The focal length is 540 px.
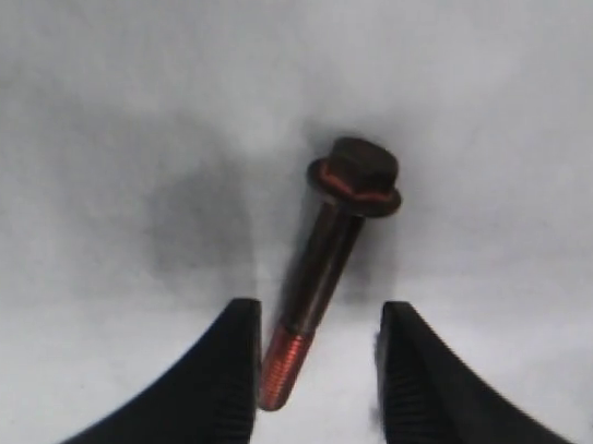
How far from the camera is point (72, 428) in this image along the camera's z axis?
144 mm

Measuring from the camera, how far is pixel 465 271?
132 mm

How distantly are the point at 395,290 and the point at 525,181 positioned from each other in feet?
0.131

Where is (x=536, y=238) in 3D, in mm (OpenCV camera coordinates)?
(58, 4, 129)

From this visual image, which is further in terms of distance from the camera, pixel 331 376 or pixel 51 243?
pixel 331 376

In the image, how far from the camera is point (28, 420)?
0.142 meters

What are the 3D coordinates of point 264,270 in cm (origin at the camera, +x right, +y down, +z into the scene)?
(-0.7, 1.1, 12.6)

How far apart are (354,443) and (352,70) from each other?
107mm

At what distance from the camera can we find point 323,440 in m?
0.156

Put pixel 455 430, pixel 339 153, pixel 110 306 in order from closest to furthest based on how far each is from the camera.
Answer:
1. pixel 455 430
2. pixel 339 153
3. pixel 110 306

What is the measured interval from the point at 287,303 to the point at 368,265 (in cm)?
2.1

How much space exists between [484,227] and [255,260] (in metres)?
0.054

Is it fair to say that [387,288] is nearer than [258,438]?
Yes

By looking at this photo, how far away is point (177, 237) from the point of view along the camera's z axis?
120mm

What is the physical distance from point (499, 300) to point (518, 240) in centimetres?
1.8

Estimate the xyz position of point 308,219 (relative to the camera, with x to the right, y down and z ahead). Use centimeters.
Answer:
(0.3, -0.1, 12.1)

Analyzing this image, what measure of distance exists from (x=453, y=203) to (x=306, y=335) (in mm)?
45

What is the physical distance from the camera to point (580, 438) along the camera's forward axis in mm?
167

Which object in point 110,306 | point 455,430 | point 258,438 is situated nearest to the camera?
point 455,430

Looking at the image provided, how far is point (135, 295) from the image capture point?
12.6 centimetres

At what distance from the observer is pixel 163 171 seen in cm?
11.2

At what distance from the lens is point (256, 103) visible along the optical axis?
10.7 cm

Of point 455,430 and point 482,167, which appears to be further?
point 482,167
